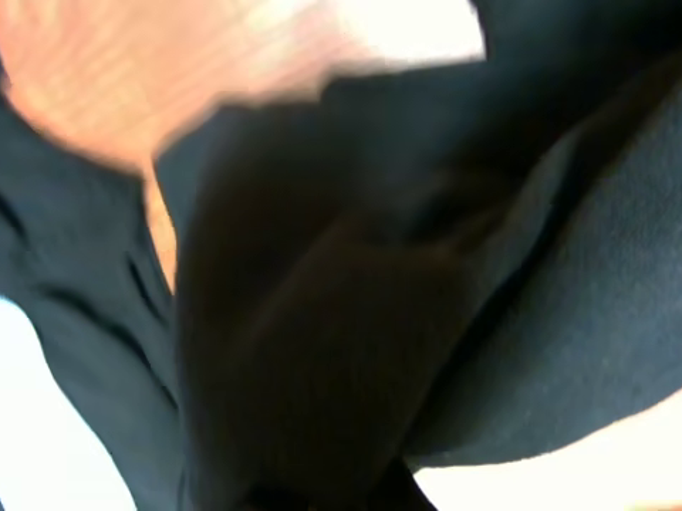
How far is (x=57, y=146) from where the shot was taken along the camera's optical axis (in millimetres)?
290

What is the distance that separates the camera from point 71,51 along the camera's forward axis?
0.272m

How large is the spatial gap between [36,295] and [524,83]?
0.337 meters

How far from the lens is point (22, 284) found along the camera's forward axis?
30.4 centimetres

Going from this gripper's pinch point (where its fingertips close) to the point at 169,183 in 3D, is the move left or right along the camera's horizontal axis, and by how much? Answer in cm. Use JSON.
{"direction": "left", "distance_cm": 10.8}

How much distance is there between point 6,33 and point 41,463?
32.0 cm

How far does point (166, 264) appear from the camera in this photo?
0.316 m

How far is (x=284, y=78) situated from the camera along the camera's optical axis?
269 millimetres

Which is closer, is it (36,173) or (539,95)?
(539,95)

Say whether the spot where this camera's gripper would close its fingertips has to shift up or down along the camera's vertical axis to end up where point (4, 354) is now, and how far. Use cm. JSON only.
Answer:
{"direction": "down", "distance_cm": 3.7}

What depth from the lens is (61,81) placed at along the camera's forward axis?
27.8 cm

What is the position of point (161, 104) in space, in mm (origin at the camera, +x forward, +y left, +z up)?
(278, 109, 92)

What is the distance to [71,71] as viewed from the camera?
27.6cm

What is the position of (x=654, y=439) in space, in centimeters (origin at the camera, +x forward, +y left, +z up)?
(33.5, -23.1, -13.5)

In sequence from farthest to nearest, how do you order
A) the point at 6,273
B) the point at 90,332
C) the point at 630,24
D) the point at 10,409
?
1. the point at 10,409
2. the point at 90,332
3. the point at 6,273
4. the point at 630,24

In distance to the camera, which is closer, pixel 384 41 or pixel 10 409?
pixel 384 41

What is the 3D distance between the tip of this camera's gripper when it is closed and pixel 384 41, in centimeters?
22.5

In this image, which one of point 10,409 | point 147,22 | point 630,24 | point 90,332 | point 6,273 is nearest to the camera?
point 630,24

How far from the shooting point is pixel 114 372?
0.333m

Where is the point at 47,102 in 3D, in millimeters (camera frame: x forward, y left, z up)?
(283, 181, 94)

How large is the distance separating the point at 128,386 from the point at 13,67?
22.3 cm

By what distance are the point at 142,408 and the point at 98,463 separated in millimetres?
75

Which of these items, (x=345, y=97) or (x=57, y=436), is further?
(x=57, y=436)

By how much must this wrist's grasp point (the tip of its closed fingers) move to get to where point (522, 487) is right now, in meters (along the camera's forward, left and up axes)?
(0.259, -0.141, -0.146)

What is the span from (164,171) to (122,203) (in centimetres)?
3.4

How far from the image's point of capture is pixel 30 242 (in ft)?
1.000

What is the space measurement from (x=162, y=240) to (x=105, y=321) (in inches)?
2.94
